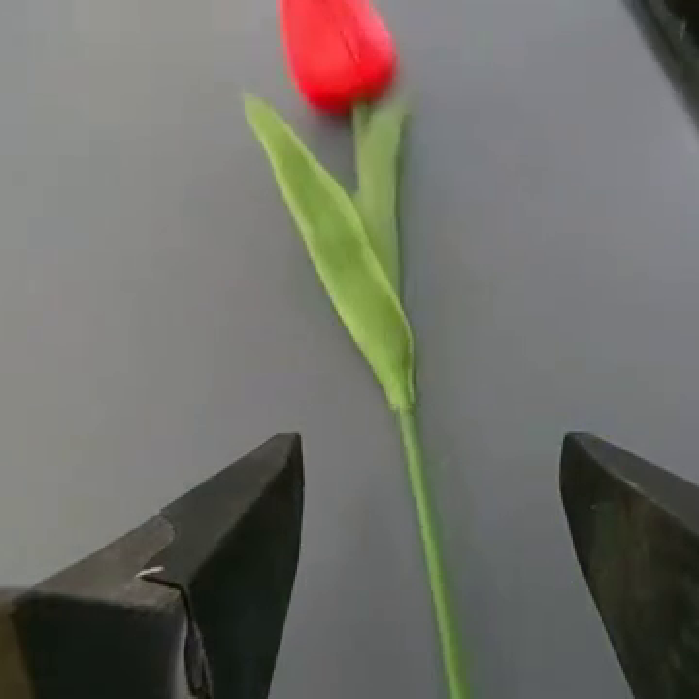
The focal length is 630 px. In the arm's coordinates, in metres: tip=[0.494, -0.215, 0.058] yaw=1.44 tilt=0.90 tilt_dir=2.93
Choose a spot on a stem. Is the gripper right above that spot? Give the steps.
Stem: at (449, 639)
Spot straight below the gripper: (397, 543)
Gap right in the picture ≈ 0.012 m
Gap up in the picture ≈ -0.022 m
Picture right, in the arm's axes = (cos(yaw), sin(yaw)) = (cos(1.44), sin(1.44)) = (0.130, 0.991)
Picture up, in the arm's axes = (-sin(yaw), cos(yaw)) = (-0.991, 0.130)
Move = gap right · picture right + gap up · picture up = 0.012 · (0.130, 0.991) + (-0.022) · (-0.991, 0.130) = (0.023, 0.009) m
Goal = tip + move = (0.494, -0.215) + (0.023, 0.009) = (0.517, -0.206) m
Length of the move = √(0.023² + 0.009²) = 0.025 m
Lined up (within 0.02 m)? 0.025 ≥ 0.02, so no
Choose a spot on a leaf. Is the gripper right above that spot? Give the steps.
Leaf: at (323, 212)
Spot straight below the gripper: (397, 543)
Gap right in the picture ≈ -0.021 m
Gap up in the picture ≈ 0.086 m
Picture right, in the arm's axes = (cos(yaw), sin(yaw)) = (cos(1.44), sin(1.44)) = (0.130, 0.991)
Picture up, in the arm's axes = (-sin(yaw), cos(yaw)) = (-0.991, 0.130)
Move = gap right · picture right + gap up · picture up = -0.021 · (0.130, 0.991) + 0.086 · (-0.991, 0.130) = (-0.088, -0.010) m
Goal = tip + move = (0.494, -0.215) + (-0.088, -0.010) = (0.406, -0.225) m
Length of the move = √((-0.088)² + (-0.010)²) = 0.089 m
Lined up (within 0.02 m)? 0.089 ≥ 0.02, so no
